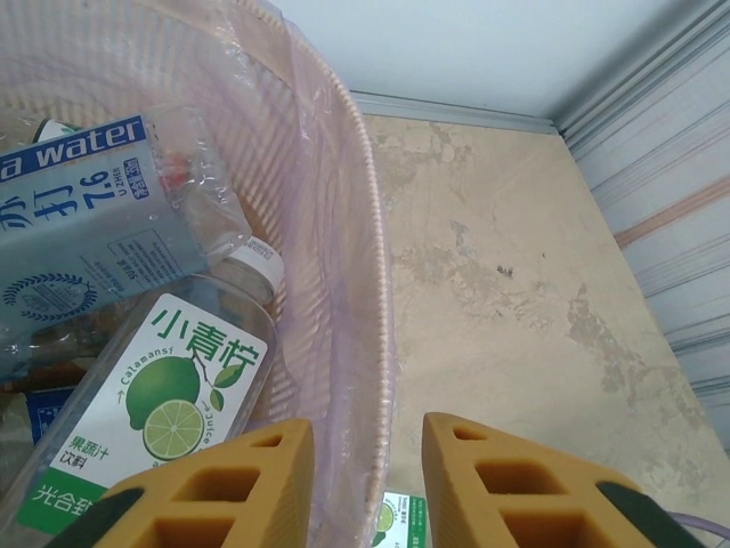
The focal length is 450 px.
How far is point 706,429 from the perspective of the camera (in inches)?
27.62

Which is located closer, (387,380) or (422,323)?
(387,380)

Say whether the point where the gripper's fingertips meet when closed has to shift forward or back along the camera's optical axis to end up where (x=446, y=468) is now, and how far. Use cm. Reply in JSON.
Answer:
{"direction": "back", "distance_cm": 2.5}

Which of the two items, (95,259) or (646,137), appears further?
(646,137)

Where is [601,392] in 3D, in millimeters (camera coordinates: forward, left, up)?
(629, -344, -173)

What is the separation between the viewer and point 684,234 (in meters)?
0.781

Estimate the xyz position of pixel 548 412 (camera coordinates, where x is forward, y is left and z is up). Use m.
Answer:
(0.568, -0.241, -0.182)

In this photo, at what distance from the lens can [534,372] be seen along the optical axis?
58.7 centimetres

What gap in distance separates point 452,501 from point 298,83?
174 mm

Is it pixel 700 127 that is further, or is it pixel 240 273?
pixel 700 127

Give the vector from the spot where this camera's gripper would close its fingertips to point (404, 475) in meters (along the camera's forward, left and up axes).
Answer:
(0.354, -0.044, -0.172)

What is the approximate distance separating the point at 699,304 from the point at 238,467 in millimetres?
933

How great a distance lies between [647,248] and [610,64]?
1.186 ft

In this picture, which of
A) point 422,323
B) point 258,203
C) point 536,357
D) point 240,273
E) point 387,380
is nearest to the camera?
point 387,380

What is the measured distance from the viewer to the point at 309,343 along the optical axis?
7.39 inches

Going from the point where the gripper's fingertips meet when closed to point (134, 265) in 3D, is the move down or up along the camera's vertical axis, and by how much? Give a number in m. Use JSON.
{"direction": "up", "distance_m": 0.036}

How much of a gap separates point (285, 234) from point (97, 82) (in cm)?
12.0

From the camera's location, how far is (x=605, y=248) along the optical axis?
790 mm

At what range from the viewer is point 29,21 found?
197mm

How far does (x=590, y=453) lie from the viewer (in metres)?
0.571

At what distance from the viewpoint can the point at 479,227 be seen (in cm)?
66.0

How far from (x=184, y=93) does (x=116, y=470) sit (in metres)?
0.171

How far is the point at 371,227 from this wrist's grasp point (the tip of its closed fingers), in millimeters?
88

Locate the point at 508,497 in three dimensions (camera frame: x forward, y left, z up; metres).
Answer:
(0.060, -0.020, -0.031)

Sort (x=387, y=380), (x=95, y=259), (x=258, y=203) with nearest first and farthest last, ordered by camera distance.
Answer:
(x=387, y=380) → (x=95, y=259) → (x=258, y=203)

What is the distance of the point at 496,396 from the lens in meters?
0.542

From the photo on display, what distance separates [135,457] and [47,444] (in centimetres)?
3.0
